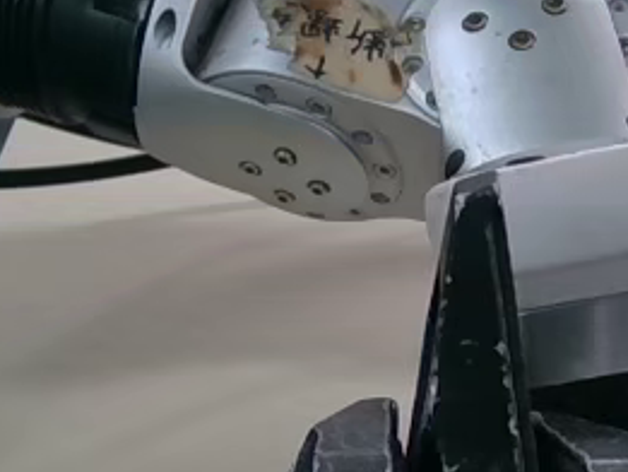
Operator: Give the depth of the surface at [417, 10] relative to the camera. Tell me briefly.
Robot: From the lens, the surface at [417, 10] is about 8.6 inches away.
Operator: Give the depth of the surface at [123, 59] relative to the camera. Tell me briefly.
Robot: From the lens, the surface at [123, 59] is about 9.0 inches away.
Operator: Give the depth of the surface at [160, 95] relative to the camera. Tell me briefly.
Robot: From the lens, the surface at [160, 95] is about 9.0 inches away.
Operator: Give the depth of the surface at [407, 10] relative to the camera. Tell me briefly.
Robot: From the lens, the surface at [407, 10] is about 8.6 inches away.
Operator: Give the depth of the surface at [179, 107] relative to the camera. Tell me briefly.
Robot: From the lens, the surface at [179, 107] is about 9.0 inches away.
Operator: Give the depth of the surface at [97, 319] relative to the camera. Tell me briefly.
Robot: From the lens, the surface at [97, 319] is about 11.3 inches away.
